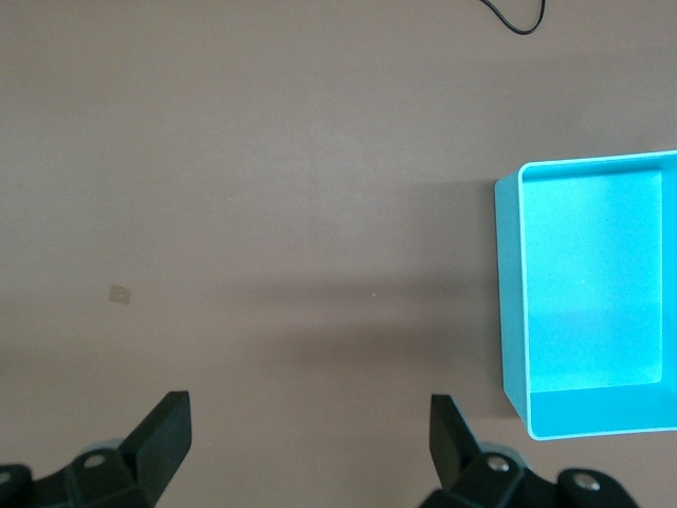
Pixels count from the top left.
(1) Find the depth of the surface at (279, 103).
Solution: 53.5 centimeters
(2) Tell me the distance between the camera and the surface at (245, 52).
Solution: 52.9 centimeters
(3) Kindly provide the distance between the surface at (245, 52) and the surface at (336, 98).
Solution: 13.3 centimeters
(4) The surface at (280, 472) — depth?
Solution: 58.5 centimeters
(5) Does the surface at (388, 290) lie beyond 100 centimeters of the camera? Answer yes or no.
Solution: No
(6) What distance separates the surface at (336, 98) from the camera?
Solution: 53.4 centimeters
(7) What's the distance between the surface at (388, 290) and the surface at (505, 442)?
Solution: 27.5 centimeters
